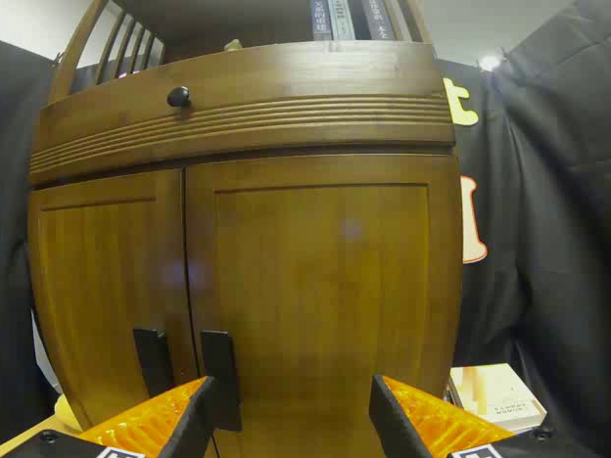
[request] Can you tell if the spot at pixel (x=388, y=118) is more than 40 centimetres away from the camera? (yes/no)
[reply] no
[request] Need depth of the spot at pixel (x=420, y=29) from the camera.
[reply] about 29.4 centimetres
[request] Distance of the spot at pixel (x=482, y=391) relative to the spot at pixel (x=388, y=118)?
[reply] about 65.6 centimetres
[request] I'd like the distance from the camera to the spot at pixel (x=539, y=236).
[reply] about 81.9 centimetres
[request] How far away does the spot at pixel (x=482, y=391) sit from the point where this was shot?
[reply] about 52.5 centimetres
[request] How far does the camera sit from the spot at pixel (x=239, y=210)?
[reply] about 29.4 centimetres
